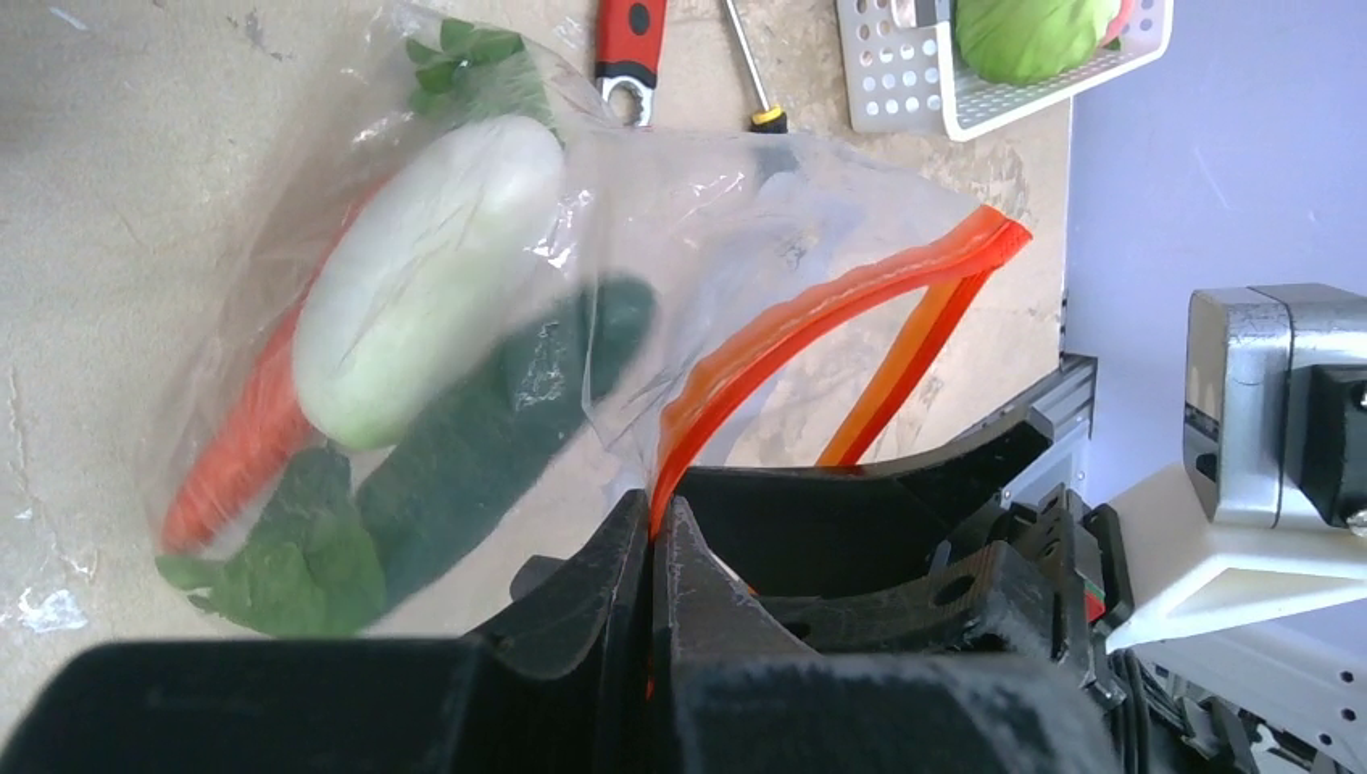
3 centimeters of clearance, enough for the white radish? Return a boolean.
false
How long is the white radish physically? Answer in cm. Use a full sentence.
From one end to the other, the white radish is roughly 13.1 centimeters.
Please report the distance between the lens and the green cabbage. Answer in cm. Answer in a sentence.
The distance between the camera and the green cabbage comes out to 44.9 centimeters.
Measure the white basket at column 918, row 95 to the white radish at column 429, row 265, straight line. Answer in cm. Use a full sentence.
In the real scene, the white basket at column 918, row 95 and the white radish at column 429, row 265 are separated by 30.8 centimeters, point to point.
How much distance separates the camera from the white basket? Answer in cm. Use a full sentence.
Looking through the camera, the white basket is about 40.4 centimeters away.
